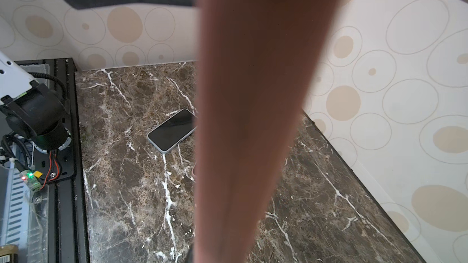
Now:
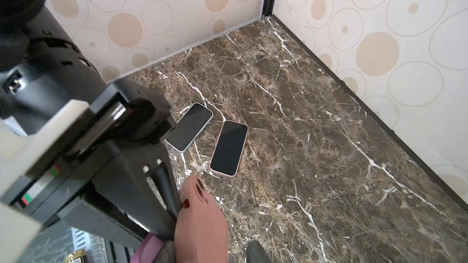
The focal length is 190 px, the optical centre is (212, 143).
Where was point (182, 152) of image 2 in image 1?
[163, 153]
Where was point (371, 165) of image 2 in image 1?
[337, 194]
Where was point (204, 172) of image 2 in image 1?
[184, 177]
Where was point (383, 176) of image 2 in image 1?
[346, 206]
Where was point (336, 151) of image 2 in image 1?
[309, 178]
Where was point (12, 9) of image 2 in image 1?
moved
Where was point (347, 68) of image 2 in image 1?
[318, 111]
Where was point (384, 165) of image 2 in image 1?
[347, 196]
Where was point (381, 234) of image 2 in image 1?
[347, 259]
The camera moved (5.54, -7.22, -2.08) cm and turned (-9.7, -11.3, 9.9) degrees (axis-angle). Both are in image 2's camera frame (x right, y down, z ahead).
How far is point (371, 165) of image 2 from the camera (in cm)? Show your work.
Match in image 1: (337, 194)
Lens distortion: small
Without the rotation = (337, 194) rotated by (9.7, 11.3, -9.9) degrees = (401, 138)
Disparity in x = 401 - 371 = 30 px
Pixels from centre = 401 - 212 = 189 px
Depth = (focal length × move right - pixels from centre × move ahead) / disparity = (190 × 5.54 - 189 × (-2.08)) / 30 = (1052.6 - (-393.12)) / 30 = 1445.72 / 30 = 48.2 cm
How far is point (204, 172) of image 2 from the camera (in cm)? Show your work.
Match in image 1: (184, 177)
Lens distortion: small
Without the rotation = (184, 177) rotated by (9.7, 11.3, -9.9) degrees = (225, 145)
Disparity in y = 145 - 172 = -27 px
Pixels from centre = 145 - 143 = 2 px
Depth = (focal length × move down - pixels from centre × move ahead) / disparity = (190 × (-7.22) - 2 × (-2.08)) / (-27) = (-1371.8 - (-4.16)) / (-27) = -1367.64 / (-27) = 50.7 cm
